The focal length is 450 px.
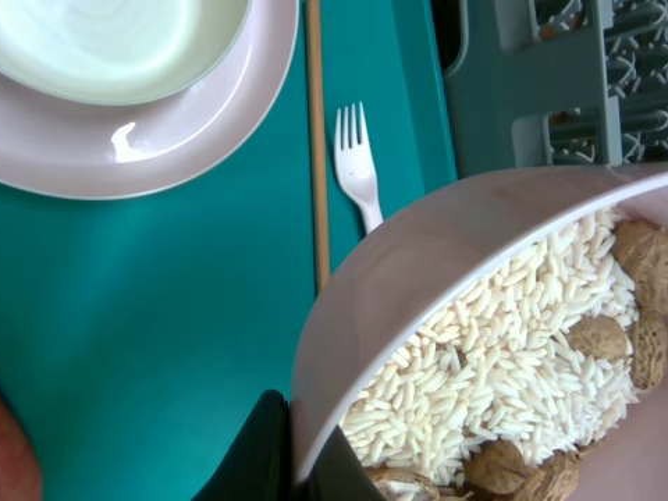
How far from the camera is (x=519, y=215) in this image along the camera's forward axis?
0.07 meters

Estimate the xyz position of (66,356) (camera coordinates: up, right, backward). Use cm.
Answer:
(-5.1, -12.7, -20.2)

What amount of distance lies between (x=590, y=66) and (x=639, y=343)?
138 millimetres

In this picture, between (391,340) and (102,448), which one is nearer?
(391,340)

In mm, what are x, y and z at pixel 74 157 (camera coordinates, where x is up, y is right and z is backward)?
(41, -113, -188)

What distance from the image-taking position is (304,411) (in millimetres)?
77

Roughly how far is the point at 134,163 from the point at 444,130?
0.18 m

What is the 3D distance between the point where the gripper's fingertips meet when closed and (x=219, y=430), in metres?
0.17

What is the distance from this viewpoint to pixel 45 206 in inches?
7.50

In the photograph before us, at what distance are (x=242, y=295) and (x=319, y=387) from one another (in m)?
0.17

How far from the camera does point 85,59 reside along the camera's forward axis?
186mm

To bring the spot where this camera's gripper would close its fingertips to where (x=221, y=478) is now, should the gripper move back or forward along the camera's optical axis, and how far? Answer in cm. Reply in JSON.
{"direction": "back", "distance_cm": 3.6}

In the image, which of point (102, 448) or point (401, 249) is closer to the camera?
point (401, 249)

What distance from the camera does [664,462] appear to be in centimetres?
13.5

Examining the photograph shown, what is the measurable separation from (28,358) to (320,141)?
18.0 centimetres

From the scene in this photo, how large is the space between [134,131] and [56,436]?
150 millimetres

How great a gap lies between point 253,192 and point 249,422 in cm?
17.4

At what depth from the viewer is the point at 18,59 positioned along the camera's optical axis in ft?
0.57

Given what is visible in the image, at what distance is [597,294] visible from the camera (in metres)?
0.12

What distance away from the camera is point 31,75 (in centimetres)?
17.2

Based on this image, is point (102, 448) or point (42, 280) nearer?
point (42, 280)

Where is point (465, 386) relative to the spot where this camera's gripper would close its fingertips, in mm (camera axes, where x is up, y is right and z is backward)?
(-1, 44, -27)

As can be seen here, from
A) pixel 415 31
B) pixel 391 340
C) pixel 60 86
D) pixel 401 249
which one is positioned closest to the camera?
pixel 391 340

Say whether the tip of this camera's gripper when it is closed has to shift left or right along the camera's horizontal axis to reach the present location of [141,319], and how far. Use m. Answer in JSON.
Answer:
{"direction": "left", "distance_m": 0.086}

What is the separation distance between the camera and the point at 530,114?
0.798 ft

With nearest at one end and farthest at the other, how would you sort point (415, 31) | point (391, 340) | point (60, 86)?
1. point (391, 340)
2. point (60, 86)
3. point (415, 31)

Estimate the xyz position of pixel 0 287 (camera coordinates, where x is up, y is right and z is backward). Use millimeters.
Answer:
(-16, -147, -186)
